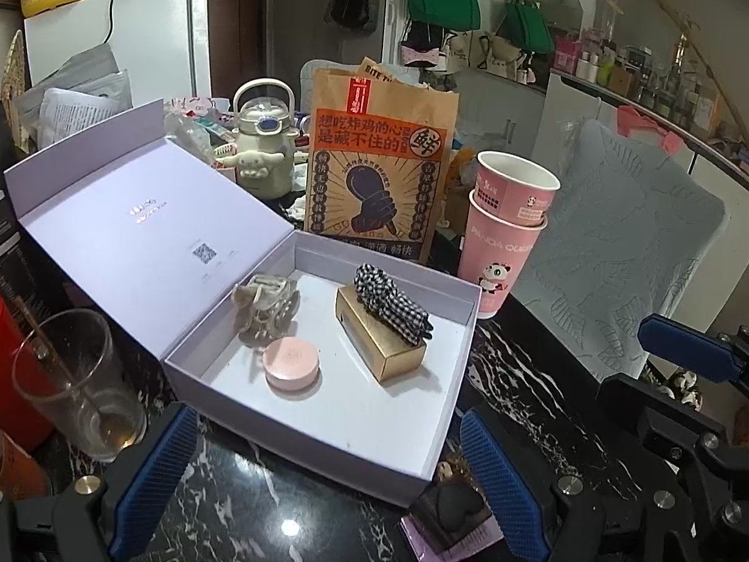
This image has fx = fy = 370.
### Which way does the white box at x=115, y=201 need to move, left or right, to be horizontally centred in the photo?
Right

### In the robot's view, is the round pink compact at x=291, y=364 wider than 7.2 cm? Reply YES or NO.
NO

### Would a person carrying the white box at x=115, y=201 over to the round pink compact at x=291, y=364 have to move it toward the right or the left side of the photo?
Right

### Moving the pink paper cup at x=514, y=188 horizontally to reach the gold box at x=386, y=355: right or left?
Left

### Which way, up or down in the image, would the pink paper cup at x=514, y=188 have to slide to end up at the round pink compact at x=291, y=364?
Down

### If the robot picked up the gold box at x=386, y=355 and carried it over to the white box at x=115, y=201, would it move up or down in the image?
Up

